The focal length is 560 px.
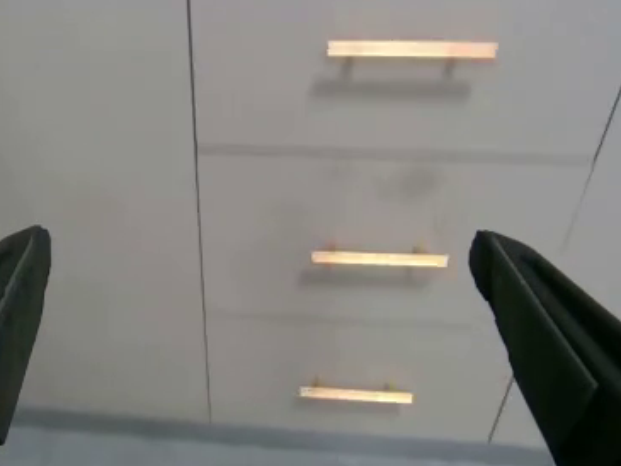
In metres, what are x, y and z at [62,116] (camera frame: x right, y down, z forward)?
(-0.268, -0.127, 0.577)

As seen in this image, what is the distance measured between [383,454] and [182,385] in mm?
330

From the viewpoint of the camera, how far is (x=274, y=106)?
1.909ft

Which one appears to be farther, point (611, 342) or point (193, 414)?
point (193, 414)

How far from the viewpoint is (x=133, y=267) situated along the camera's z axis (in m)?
0.691

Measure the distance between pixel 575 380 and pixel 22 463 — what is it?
905 millimetres

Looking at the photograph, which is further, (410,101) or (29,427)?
(29,427)

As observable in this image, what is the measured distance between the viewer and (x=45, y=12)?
518mm

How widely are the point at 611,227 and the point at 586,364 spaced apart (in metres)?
0.648

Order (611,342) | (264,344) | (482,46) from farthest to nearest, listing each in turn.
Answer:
(264,344) → (482,46) → (611,342)

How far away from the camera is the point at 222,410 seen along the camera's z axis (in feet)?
2.771

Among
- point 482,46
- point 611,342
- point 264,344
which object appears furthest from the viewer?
point 264,344

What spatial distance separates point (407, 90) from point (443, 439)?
56.6cm

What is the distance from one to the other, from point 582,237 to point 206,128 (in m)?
0.438

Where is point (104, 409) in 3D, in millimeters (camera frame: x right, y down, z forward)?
(-332, 284, 854)

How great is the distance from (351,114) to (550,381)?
50.8 cm

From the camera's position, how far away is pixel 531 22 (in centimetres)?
55.1

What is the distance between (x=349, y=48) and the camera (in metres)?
0.541

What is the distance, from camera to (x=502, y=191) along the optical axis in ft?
2.121

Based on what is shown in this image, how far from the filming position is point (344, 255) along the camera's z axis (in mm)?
678

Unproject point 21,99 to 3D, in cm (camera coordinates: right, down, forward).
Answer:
(-30.8, -14.4, 56.4)

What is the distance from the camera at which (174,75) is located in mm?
560
